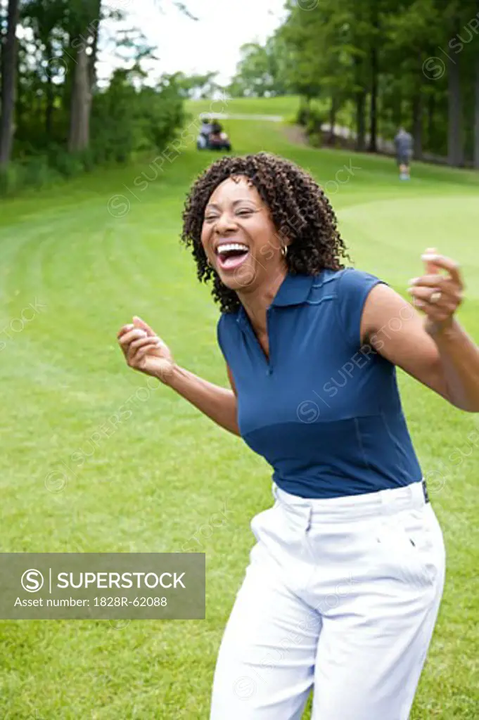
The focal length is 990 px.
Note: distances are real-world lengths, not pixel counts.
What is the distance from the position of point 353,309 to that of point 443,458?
458 cm

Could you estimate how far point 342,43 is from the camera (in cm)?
4506

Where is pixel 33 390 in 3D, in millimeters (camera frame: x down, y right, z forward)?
(279, -1881, 9023)

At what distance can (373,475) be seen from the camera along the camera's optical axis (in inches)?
107

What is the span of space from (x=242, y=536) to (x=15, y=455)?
7.53 feet

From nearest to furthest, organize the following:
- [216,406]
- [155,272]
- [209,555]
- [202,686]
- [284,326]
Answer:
1. [284,326]
2. [216,406]
3. [202,686]
4. [209,555]
5. [155,272]

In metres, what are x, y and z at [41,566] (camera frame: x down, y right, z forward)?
(1.19, -1.14, 5.68)

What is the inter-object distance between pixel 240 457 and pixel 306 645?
444cm

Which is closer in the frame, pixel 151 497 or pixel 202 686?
pixel 202 686

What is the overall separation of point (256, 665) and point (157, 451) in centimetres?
461

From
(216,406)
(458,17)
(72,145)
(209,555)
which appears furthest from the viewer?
(458,17)

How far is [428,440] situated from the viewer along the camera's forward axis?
24.2 ft

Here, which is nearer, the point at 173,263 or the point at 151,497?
the point at 151,497

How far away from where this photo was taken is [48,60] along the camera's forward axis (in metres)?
35.0

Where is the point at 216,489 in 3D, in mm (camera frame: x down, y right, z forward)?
(866, -155, 6598)

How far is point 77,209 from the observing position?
2364cm

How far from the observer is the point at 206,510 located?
625 centimetres

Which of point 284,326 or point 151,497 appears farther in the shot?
point 151,497

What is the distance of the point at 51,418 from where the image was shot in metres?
8.22

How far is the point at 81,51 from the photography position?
3231 centimetres

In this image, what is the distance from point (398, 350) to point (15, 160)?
2897 centimetres

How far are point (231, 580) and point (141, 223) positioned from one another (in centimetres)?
1506

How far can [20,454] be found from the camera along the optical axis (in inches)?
292
